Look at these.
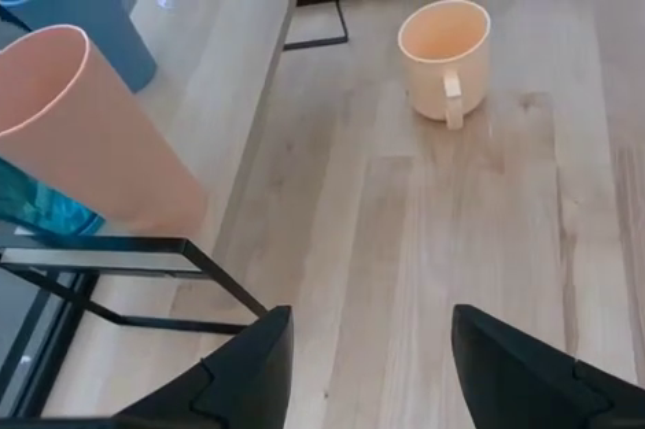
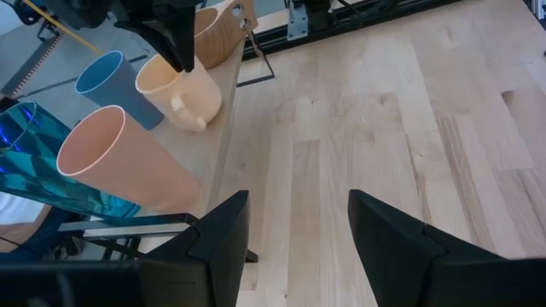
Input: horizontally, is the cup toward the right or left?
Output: Left
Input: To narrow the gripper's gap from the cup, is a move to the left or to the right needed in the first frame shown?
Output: Right
